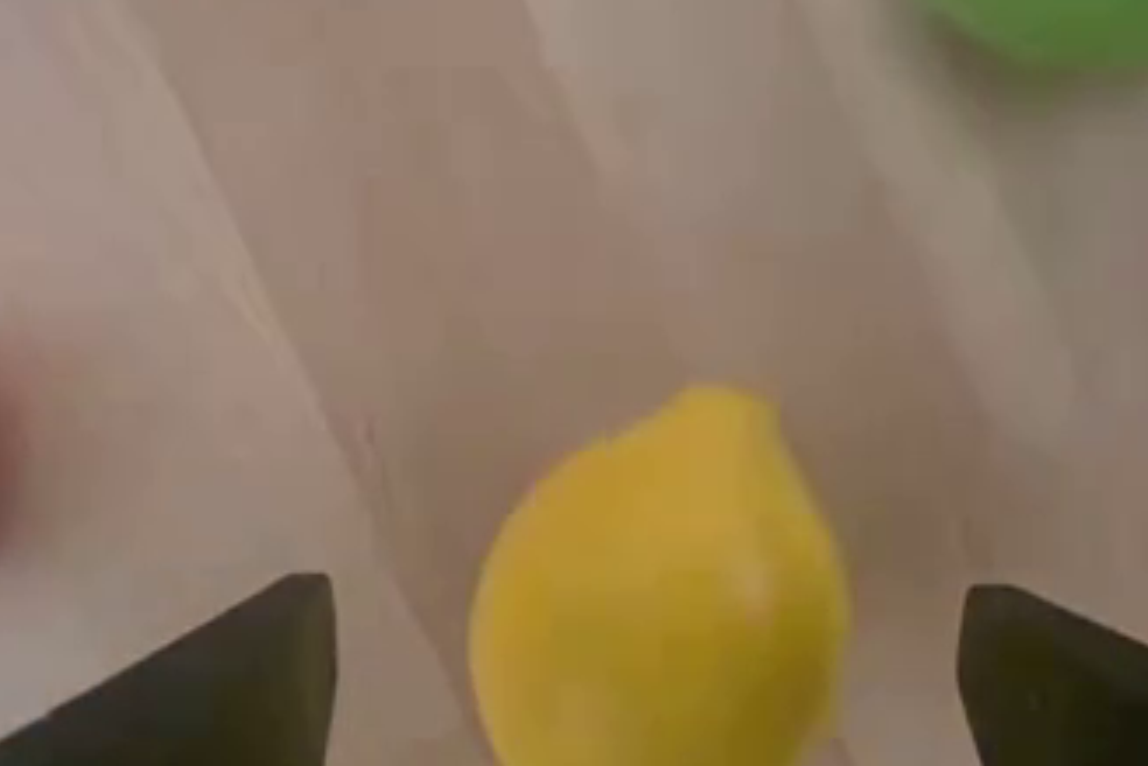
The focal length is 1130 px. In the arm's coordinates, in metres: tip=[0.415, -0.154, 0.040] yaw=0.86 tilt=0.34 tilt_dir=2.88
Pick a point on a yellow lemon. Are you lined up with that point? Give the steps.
Yellow lemon: at (663, 610)
Where the gripper would land: (657, 640)
Gap right in the image: about 0.001 m
Gap up in the image: about 0.003 m
Image right, in the arm's axes = (cos(yaw), sin(yaw)) = (cos(0.86), sin(0.86)) = (0.652, 0.758)
Image up, in the arm's axes = (-sin(yaw), cos(yaw)) = (-0.758, 0.652)
Move = gap right * image right + gap up * image up = 0.001 * (0.652, 0.758) + 0.003 * (-0.758, 0.652) = (-0.002, 0.003) m
Target = tip + move = (0.415, -0.154) + (-0.002, 0.003) = (0.413, -0.151) m
Distance to move = sqrt((-0.002)^2 + 0.003^2) = 0.004 m
Lined up (within 0.02 m)? 0.004 < 0.02, so yes
